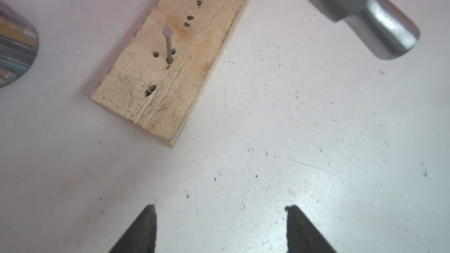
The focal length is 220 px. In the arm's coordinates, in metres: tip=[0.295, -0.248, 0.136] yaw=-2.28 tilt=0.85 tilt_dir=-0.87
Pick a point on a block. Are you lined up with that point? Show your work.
Block: at (173, 79)
Where the gripper would land if it went straight down: (198, 198)
Error right in the picture ≈ -0.028 m
Error up in the picture ≈ 0.097 m
Picture right, in the arm's axes = (cos(yaw), sin(yaw)) = (cos(-2.28), sin(-2.28)) = (-0.651, -0.759)
Picture up, in the arm's axes = (-sin(yaw), cos(yaw)) = (0.759, -0.651)
Move = error right * picture right + error up * picture up = -0.028 * (-0.651, -0.759) + 0.097 * (0.759, -0.651) = (0.092, -0.042) m
Goal = tip + move = (0.295, -0.248) + (0.092, -0.042) = (0.387, -0.290) m
Distance to move = sqrt(0.092^2 + (-0.042)^2) = 0.101 m
Lined up (within 0.02 m)? 0.101 >= 0.02, so no
